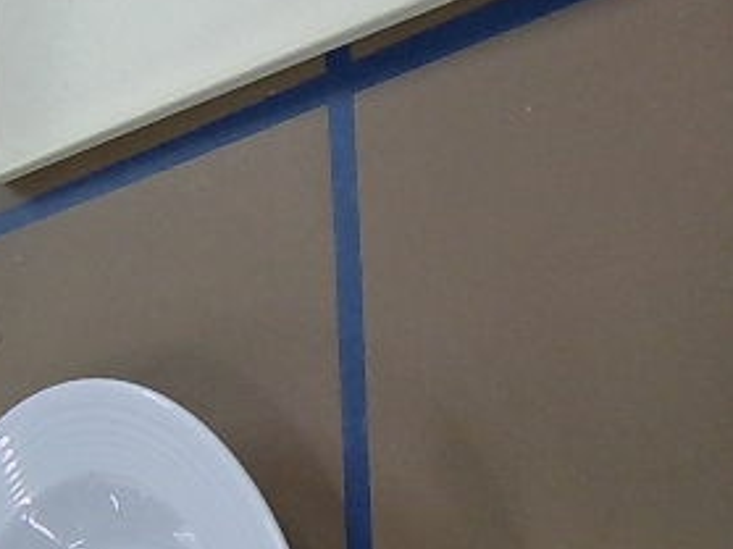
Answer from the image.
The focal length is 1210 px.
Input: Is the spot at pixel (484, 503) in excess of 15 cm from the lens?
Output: yes
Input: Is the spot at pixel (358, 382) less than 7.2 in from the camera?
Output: no
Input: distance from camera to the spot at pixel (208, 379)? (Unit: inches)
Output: 15.4 in
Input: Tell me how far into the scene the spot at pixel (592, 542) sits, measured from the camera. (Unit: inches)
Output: 11.3 in
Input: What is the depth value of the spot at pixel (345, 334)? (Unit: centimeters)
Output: 35.1 cm
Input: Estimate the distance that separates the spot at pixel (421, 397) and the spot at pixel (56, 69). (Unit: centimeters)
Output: 22.1 cm
